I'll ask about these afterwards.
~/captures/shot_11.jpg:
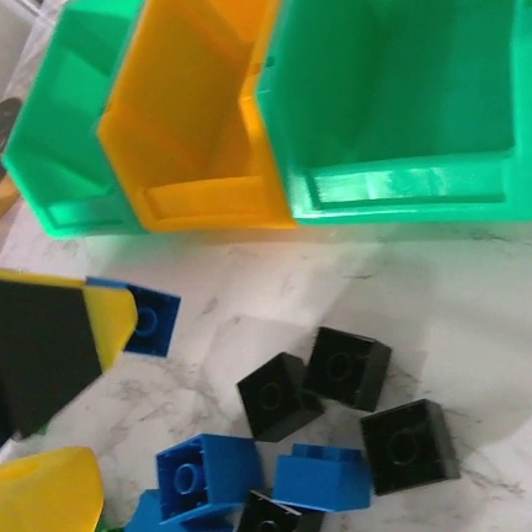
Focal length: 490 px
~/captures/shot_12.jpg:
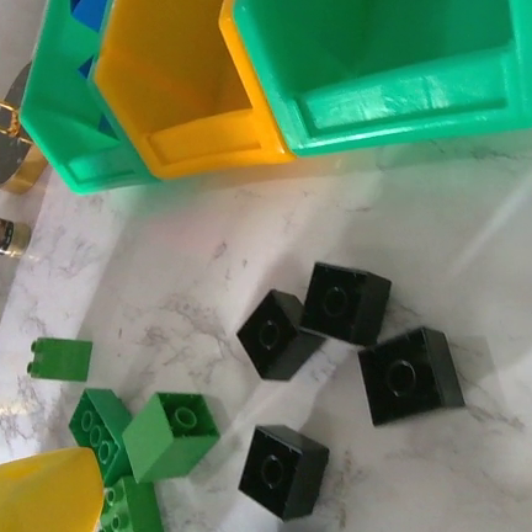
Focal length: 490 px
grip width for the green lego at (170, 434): 0.052 metres
